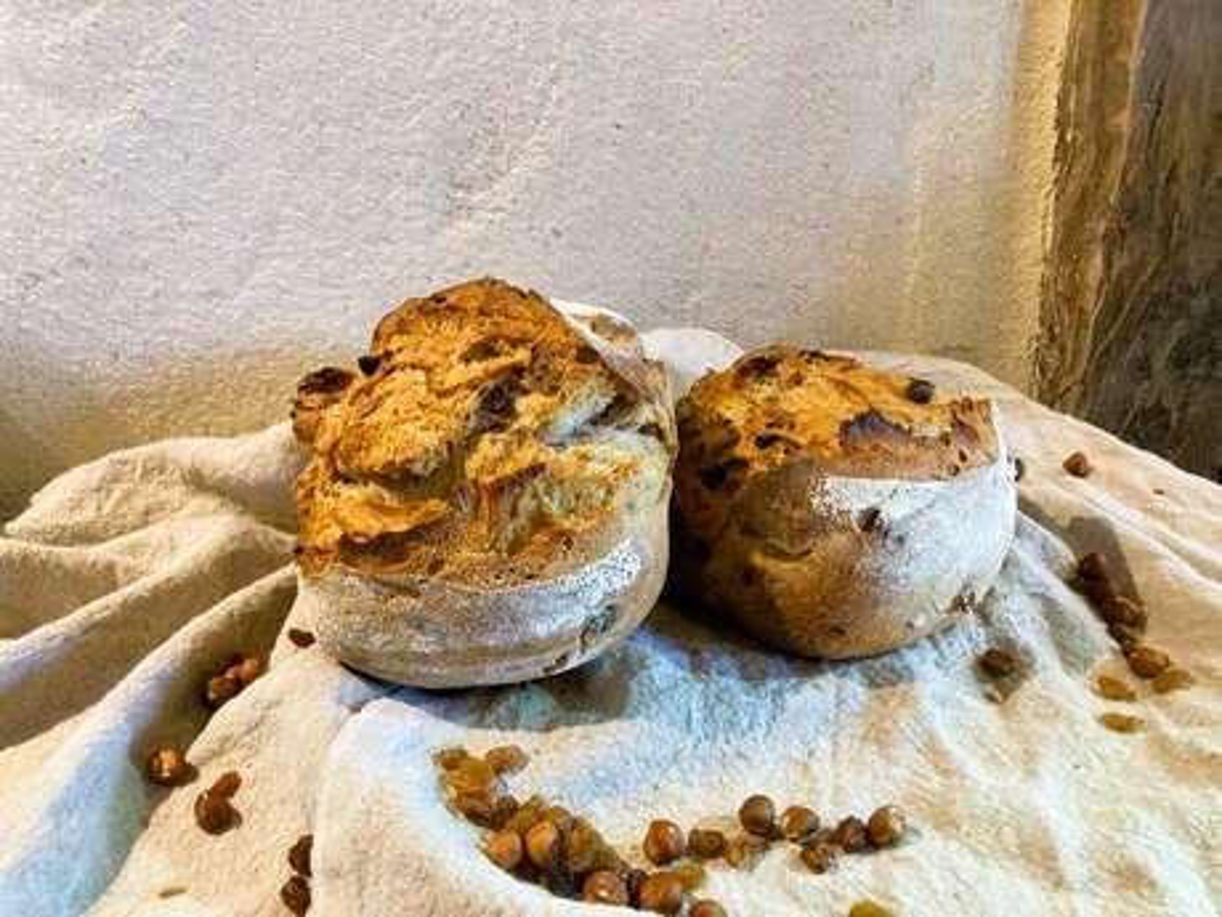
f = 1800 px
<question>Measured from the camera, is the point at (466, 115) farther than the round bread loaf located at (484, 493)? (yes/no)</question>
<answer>Yes</answer>
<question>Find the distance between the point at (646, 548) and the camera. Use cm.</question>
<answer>~73.1 cm</answer>
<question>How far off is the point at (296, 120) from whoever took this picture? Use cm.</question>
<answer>~92.0 cm</answer>
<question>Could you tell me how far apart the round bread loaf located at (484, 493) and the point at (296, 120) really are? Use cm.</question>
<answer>~29.9 cm</answer>
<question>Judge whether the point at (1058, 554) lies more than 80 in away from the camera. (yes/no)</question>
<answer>No</answer>
